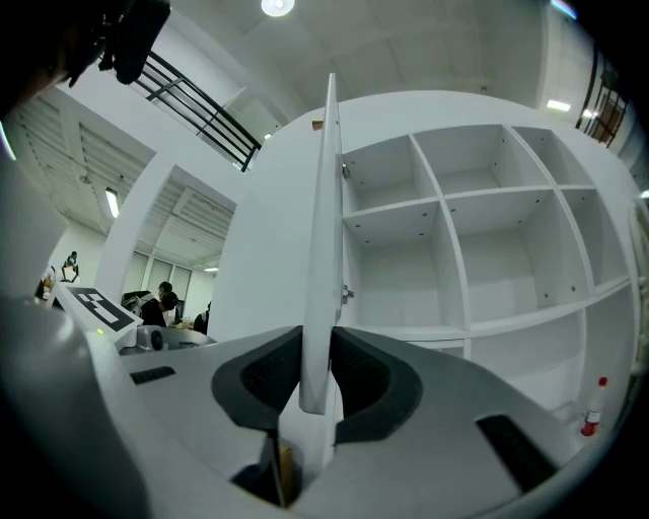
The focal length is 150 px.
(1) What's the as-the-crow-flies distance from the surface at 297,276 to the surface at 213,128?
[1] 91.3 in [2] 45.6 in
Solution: 1
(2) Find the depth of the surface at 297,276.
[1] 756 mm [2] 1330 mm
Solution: 1
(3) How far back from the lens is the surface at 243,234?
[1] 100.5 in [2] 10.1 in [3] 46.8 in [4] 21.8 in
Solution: 3
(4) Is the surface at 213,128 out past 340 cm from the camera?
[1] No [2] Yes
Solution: 1
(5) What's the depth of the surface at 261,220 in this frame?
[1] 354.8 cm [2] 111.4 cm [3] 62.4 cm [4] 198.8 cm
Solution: 2
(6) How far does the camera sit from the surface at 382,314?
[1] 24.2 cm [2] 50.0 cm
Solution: 2
